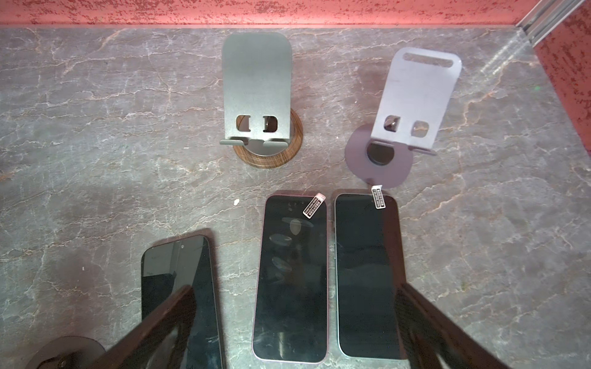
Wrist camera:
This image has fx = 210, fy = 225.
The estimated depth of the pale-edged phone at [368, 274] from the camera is 21.1 centimetres.
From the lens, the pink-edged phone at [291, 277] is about 21.0 centimetres away.
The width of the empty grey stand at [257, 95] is 6.8 centimetres.
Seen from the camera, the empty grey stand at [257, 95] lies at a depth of 20.7 centimetres.
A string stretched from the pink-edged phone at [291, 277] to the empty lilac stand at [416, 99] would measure 20.1 centimetres.
